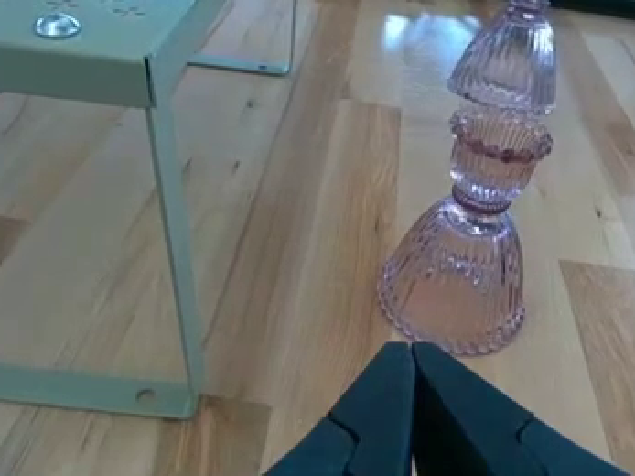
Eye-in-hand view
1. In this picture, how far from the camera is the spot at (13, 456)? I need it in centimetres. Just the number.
21.3
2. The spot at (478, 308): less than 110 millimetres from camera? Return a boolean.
false
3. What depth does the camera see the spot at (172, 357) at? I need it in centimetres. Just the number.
25.3
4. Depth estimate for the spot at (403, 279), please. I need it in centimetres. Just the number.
27.6
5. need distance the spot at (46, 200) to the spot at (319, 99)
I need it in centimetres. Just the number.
20.7
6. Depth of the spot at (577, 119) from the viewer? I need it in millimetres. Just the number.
461
